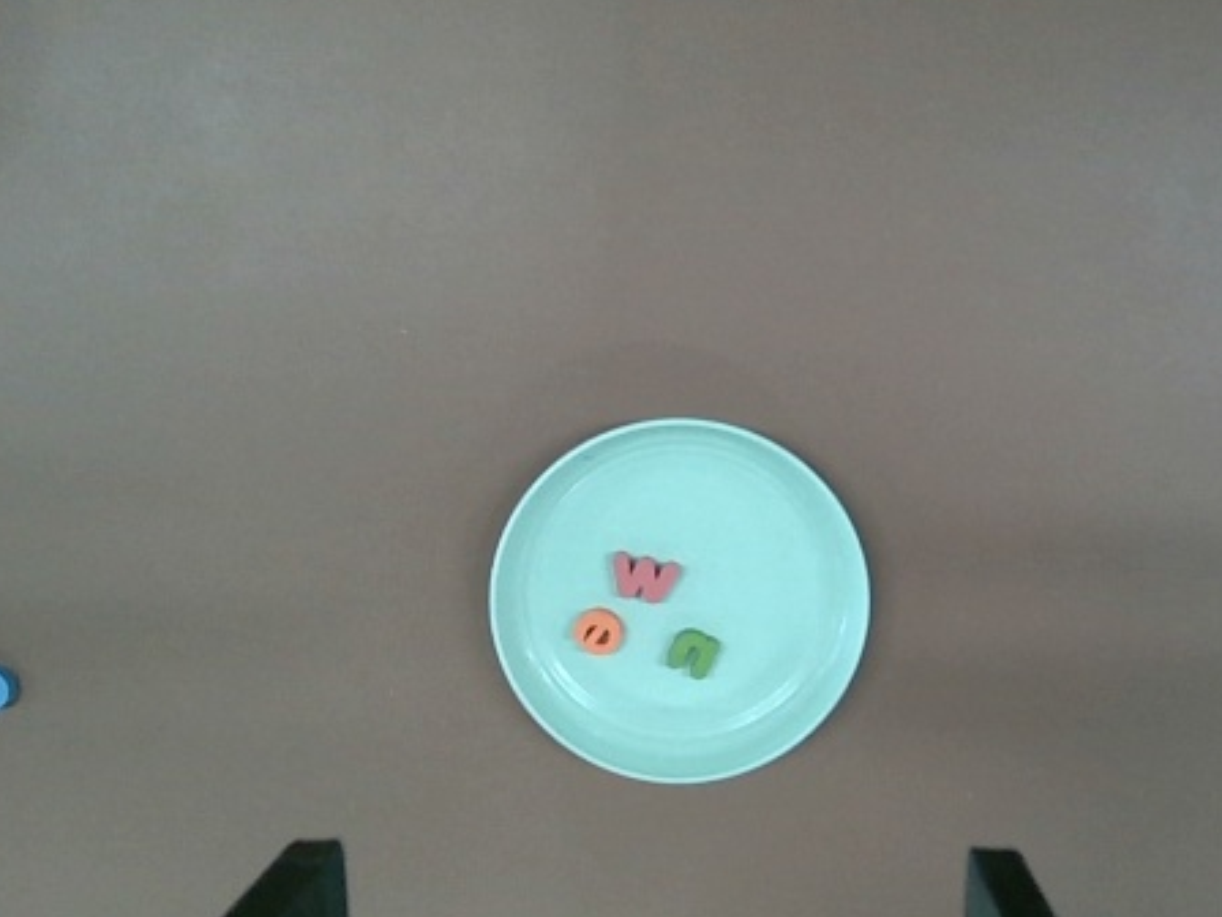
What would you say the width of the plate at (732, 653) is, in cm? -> 19.8
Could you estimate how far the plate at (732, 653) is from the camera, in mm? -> 582
